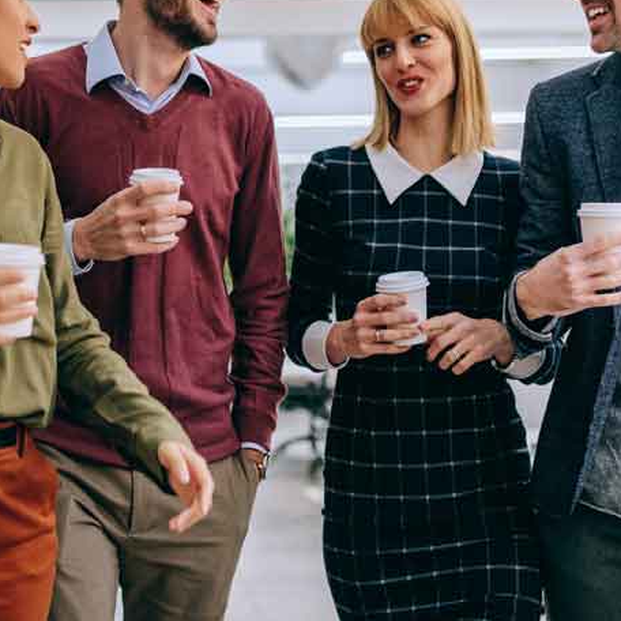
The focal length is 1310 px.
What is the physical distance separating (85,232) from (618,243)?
865mm

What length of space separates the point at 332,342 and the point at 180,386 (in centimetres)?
29

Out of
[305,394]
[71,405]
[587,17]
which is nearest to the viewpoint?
[71,405]

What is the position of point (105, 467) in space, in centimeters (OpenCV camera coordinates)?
(-36, 27, 229)

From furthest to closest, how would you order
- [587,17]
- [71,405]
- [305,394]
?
[305,394] > [587,17] > [71,405]

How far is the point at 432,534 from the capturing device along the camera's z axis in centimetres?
235

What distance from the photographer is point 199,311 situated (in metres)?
2.39

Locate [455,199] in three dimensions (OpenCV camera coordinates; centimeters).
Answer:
(27, -20, 242)

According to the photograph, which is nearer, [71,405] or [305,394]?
[71,405]

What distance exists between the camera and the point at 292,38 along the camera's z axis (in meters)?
5.79

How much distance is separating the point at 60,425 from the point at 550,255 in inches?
35.1

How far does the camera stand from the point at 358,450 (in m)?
2.38

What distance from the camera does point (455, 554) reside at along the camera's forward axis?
92.2 inches

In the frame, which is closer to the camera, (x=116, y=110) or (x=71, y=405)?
(x=71, y=405)

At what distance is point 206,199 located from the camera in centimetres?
241

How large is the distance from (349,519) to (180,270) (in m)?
0.55

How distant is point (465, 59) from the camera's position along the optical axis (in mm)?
2444

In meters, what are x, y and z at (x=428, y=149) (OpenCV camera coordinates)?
(0.22, -0.31, 2.49)

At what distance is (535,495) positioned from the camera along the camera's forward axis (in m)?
2.32

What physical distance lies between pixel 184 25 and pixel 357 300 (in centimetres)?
61

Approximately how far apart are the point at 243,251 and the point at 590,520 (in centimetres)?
82

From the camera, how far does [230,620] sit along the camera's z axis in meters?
5.72
